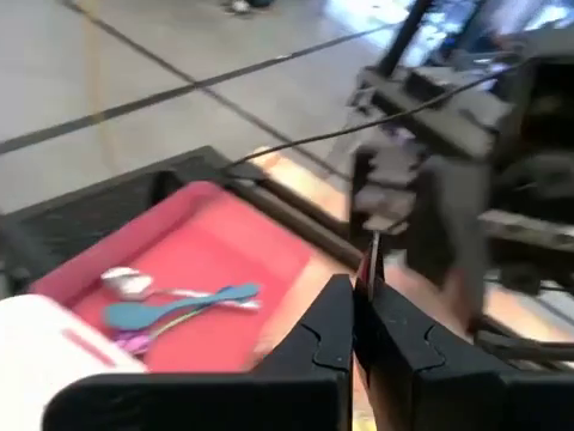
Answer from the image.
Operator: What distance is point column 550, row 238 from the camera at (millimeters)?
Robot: 166 mm
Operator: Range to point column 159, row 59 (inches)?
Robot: 109 in
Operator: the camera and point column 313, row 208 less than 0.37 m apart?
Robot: no
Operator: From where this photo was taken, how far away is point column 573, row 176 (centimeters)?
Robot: 17 cm
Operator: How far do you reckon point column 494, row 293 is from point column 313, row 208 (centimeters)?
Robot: 37 cm
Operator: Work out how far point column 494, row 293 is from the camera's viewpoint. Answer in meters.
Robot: 0.68 m
